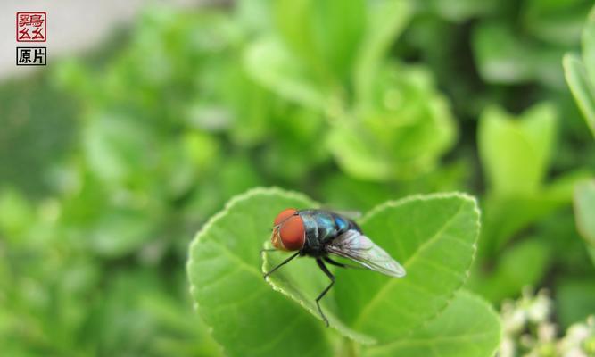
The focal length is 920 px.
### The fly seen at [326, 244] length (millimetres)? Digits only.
10

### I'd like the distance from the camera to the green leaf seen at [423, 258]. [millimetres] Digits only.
65

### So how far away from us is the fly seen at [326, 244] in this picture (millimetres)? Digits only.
71

